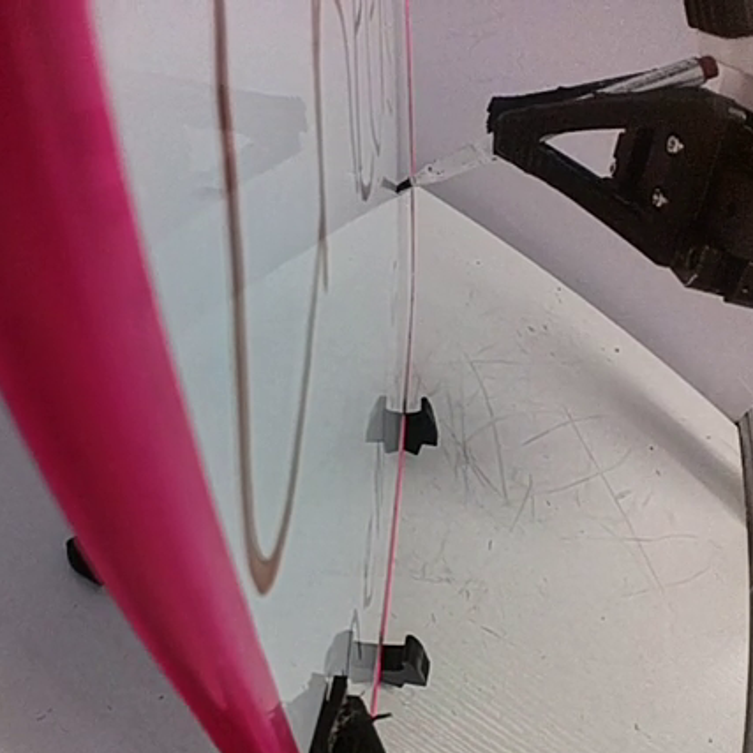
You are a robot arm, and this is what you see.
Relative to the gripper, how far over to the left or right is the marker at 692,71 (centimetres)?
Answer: 13.7cm right
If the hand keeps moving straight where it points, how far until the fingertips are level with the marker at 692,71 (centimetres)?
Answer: 13.4cm
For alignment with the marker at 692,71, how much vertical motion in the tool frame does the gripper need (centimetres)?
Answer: 12.8cm up
